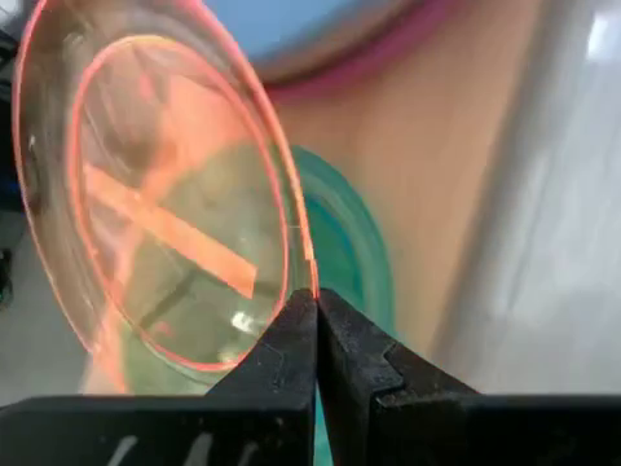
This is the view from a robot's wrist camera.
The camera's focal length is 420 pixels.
deeper object, the teal round plate seen at (355, 264) vs the translucent orange round plastic plate seen at (157, 206): The teal round plate.
far object point (188, 277) vs point (597, 365): Point (597, 365).
far object point (368, 392) vs point (577, 307): Point (577, 307).
depth of point (514, 66): 164 millimetres.
